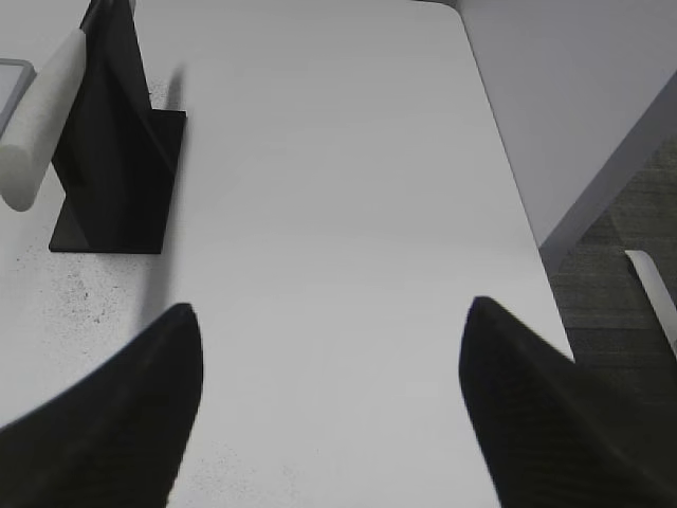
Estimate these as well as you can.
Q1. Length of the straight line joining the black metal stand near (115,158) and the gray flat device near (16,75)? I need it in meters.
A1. 0.202 meters.

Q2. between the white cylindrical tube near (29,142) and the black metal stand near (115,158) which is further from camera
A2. The black metal stand.

